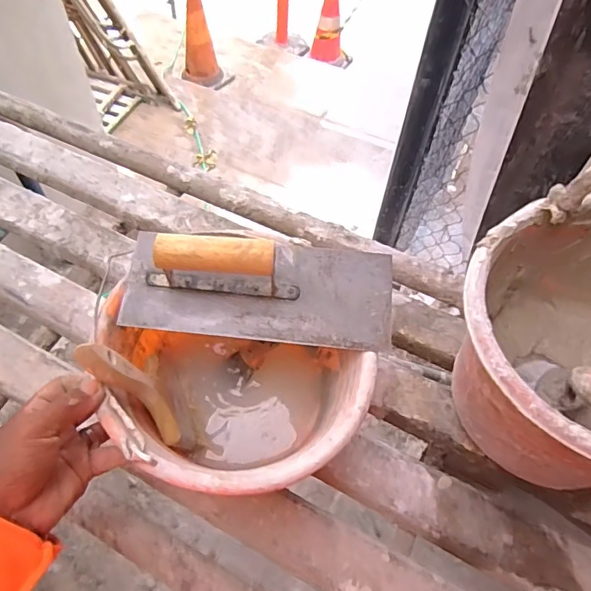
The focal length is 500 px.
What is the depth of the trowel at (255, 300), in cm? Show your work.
Edges: (126, 277), (391, 301)
True size ≈ 23.7 cm
Size in the image = √((391 − 126)² + (301 − 277)²) = 266 px
Depth = focal length × true size / size in the image = 500 × 23.7 / 266 = 44.5 cm
